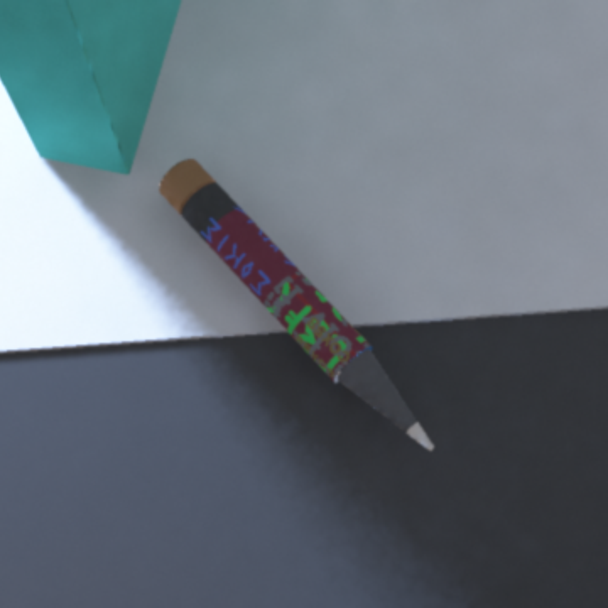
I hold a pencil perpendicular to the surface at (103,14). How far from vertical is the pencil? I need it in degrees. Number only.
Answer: 90
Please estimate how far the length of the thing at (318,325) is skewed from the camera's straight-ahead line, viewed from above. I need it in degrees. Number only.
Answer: 39
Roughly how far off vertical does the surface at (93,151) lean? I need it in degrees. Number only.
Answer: 0
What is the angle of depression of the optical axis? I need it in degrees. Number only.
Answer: 71
